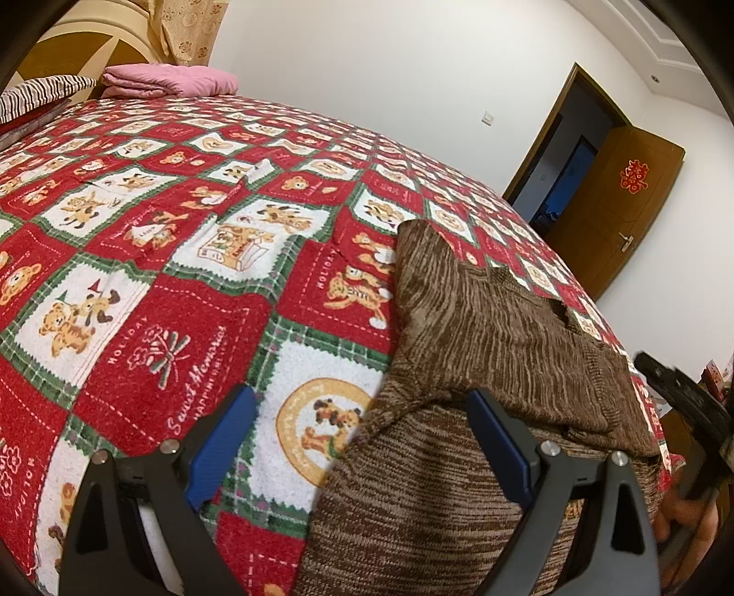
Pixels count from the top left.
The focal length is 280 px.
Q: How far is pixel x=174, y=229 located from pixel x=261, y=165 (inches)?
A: 6.8
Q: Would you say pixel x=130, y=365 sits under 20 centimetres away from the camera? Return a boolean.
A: True
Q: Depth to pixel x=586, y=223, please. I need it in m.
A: 1.838
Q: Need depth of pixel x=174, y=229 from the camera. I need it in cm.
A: 17.0
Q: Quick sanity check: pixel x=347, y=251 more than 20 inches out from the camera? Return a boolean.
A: False
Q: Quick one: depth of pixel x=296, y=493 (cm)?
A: 8.8
